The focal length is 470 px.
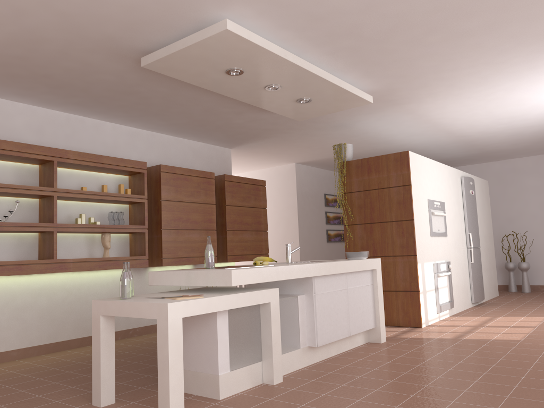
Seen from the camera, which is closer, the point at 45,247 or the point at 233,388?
the point at 233,388

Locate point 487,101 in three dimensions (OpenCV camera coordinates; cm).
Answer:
(245, -116, 535)

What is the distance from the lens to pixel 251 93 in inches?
170

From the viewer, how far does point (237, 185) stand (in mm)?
6618

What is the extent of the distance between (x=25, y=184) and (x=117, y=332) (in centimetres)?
190

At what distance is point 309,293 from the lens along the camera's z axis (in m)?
3.75

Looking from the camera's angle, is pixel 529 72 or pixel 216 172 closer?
pixel 529 72

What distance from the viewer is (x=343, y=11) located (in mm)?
3191

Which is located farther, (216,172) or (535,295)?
(535,295)

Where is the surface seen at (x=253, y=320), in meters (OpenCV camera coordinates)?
(-0.13, 0.80, 3.25)

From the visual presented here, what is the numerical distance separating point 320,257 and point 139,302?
639 centimetres

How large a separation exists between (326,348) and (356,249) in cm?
201

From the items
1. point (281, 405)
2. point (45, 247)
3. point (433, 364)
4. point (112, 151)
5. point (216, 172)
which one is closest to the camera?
point (281, 405)

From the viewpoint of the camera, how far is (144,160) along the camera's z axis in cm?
585

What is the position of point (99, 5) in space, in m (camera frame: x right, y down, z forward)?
(-1.10, -1.26, 2.98)

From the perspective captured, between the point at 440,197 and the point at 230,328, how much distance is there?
4.05 metres

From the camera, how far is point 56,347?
4.74 meters

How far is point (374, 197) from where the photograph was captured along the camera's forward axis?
564 centimetres

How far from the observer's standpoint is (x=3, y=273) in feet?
13.4

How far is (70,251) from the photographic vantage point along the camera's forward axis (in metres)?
4.90

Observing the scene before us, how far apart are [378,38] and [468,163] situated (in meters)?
6.48

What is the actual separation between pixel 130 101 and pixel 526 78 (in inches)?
156

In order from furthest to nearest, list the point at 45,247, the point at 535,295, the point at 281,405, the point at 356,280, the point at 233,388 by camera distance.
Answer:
1. the point at 535,295
2. the point at 45,247
3. the point at 356,280
4. the point at 233,388
5. the point at 281,405
